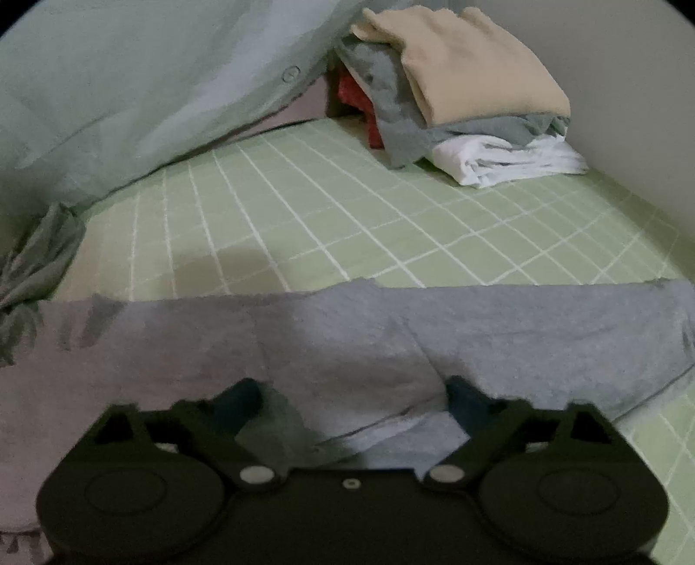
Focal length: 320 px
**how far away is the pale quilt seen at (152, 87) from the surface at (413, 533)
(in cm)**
Estimated: 44.8cm.

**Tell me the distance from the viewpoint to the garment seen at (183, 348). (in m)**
Estimated at 0.185m.

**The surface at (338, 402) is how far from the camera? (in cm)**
It's about 15.5cm away.

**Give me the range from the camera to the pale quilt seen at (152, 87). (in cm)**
Roughly 26.7cm from the viewpoint.

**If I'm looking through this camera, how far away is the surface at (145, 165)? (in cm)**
It's 35.6cm away.

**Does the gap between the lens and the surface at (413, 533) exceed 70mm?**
nope

